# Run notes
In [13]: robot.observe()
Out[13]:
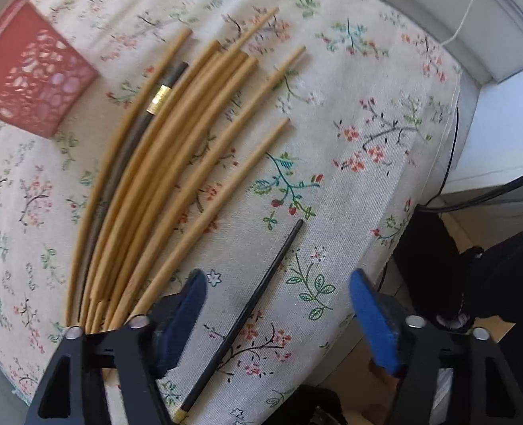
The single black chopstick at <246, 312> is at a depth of 14.5 cm.
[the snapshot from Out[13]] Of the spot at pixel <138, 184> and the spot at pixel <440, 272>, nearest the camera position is the spot at pixel <138, 184>.
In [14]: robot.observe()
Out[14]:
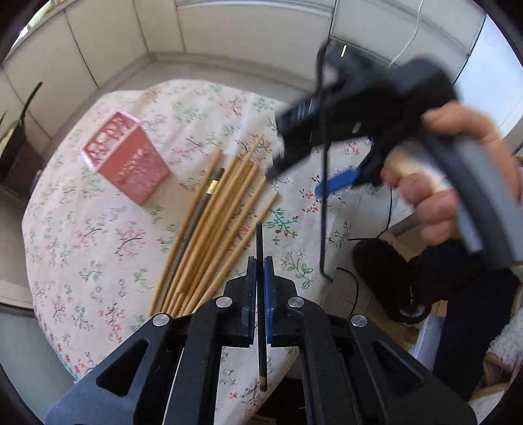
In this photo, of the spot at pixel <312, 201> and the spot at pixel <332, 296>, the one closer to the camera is the spot at pixel <312, 201>.
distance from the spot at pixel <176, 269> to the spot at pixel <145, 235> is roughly 6.7 cm
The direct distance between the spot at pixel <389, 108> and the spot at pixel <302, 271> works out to 18.4 cm.
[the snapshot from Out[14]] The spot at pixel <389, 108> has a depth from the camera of 9.4 cm.
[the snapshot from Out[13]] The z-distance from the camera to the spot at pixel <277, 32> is 15.5 cm.
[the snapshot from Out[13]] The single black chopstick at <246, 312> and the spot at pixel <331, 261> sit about 6.2 cm from each other.
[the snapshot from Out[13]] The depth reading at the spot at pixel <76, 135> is 14.7 cm.
